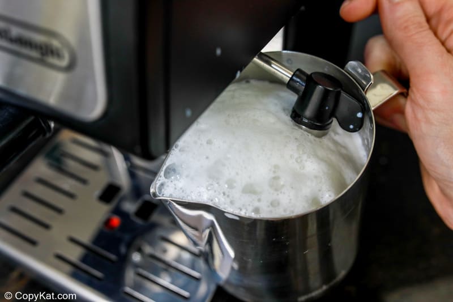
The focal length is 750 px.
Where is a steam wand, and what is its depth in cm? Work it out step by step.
Location: (316, 98)
Opposite edges: (255, 56), (359, 129)
Span in pixels = √((359 - 255)² + (129 - 56)²) = 127 px
Real span ≈ 5.8 cm
Depth = focal length · real span / span in pixels = 750 · 5.8 / 127 = 34.3 cm
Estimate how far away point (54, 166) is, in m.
0.461
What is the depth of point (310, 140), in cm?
35.6
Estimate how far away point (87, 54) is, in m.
0.271
